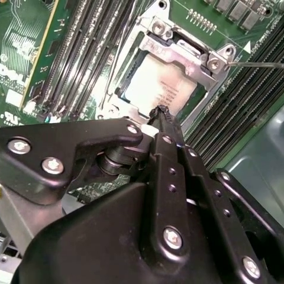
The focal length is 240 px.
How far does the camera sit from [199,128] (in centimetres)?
19.5

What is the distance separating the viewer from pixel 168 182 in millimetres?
88

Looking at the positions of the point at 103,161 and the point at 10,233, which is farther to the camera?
the point at 103,161

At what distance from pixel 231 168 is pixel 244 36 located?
0.360 feet

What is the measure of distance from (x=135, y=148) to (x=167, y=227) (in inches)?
2.16

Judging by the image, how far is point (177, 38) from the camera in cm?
16.2

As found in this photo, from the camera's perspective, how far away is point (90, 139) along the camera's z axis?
0.312 feet

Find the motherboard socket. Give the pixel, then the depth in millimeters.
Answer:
(178, 49), 151 millimeters

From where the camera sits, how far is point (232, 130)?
7.62 inches

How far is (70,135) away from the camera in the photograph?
0.091 m

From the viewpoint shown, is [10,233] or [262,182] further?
[262,182]

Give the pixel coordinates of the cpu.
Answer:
(159, 83)

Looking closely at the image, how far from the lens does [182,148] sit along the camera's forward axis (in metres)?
0.131

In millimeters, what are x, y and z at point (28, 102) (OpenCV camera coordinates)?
(-81, -29, 168)

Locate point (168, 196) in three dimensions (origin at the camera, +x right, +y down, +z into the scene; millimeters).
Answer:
(9, 19, 80)

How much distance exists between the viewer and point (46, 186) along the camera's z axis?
0.068 metres

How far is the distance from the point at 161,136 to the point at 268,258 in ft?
0.238

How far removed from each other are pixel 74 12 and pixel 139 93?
2.69 inches

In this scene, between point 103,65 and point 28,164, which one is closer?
point 28,164
